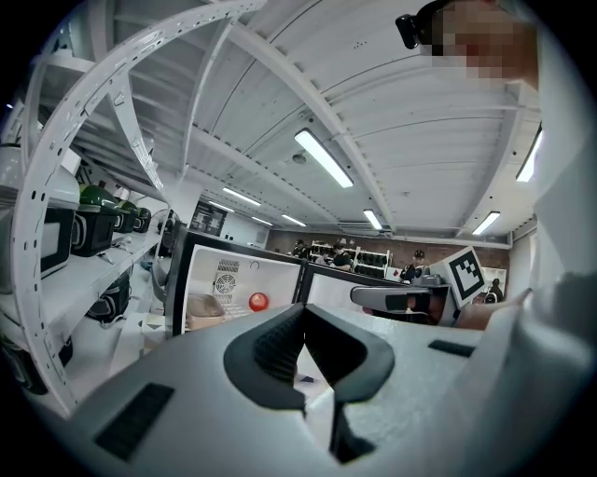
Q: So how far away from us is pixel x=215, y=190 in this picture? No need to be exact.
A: 410 centimetres.
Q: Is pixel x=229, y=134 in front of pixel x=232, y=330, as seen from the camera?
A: No.
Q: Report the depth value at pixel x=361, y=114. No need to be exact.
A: 121 centimetres.
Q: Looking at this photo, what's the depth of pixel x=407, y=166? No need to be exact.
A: 171 centimetres.
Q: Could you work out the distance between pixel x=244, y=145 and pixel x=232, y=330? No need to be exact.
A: 293 centimetres.
